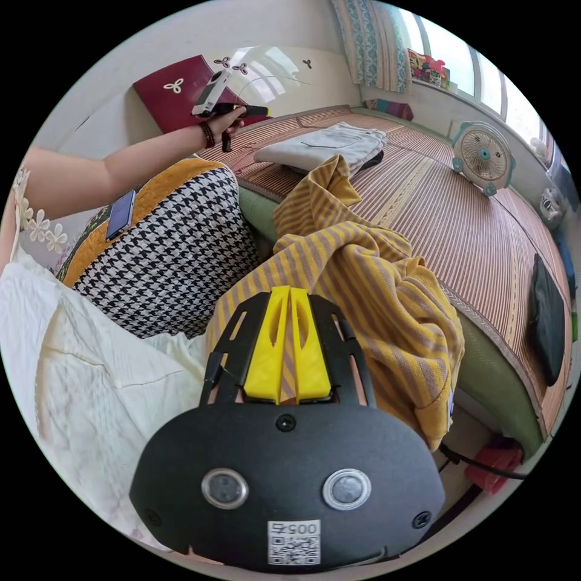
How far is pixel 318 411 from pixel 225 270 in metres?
0.615

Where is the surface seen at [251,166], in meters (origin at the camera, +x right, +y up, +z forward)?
(-0.169, 0.531, 0.575)

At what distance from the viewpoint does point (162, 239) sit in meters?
0.355

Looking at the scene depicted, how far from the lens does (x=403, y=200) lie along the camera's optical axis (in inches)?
15.20

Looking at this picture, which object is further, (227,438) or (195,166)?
(195,166)

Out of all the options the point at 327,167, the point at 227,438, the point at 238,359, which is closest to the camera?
the point at 227,438

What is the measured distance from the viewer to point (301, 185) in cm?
36.6

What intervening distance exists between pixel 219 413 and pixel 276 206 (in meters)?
0.510

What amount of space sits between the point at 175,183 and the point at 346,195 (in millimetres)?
467

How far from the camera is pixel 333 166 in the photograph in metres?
0.332

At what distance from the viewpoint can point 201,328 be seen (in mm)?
672

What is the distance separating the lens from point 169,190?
1.116 feet

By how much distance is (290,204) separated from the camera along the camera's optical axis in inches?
15.71

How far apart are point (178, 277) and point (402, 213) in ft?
2.244

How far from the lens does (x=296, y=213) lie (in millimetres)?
400

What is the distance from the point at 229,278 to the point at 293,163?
460 mm

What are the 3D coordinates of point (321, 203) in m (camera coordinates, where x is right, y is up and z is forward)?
(0.062, 0.198, 0.333)

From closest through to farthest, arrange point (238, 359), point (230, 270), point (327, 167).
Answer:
point (238, 359) → point (327, 167) → point (230, 270)

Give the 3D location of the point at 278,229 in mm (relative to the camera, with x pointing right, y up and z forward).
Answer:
(-39, 177, 442)

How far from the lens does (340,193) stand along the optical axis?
1.206 feet

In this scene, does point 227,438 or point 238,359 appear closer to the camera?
point 227,438

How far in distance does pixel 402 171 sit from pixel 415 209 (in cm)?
22.1

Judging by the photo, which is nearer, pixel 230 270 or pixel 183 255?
pixel 183 255
